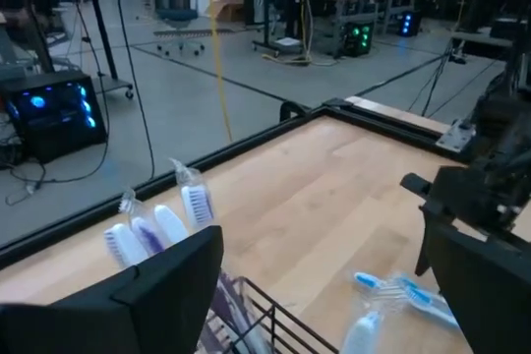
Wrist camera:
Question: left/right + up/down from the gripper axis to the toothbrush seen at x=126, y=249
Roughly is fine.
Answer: 0.10 m to the left, then 0.04 m down

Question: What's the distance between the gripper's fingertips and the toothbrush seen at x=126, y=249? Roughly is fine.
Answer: 0.13 m

